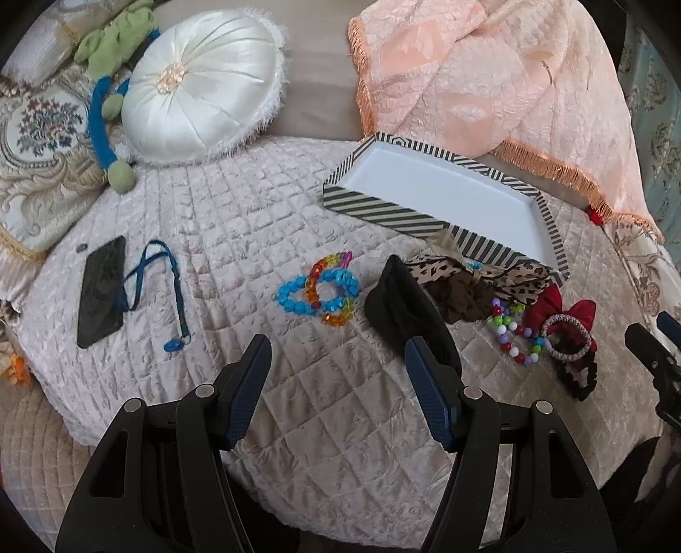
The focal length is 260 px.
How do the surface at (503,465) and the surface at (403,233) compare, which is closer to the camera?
the surface at (503,465)

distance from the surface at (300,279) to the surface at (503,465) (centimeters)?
24.8 cm

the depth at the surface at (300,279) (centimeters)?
24.3 cm

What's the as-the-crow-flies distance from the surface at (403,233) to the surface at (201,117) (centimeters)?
39.0 cm

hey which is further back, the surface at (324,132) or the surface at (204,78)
the surface at (324,132)

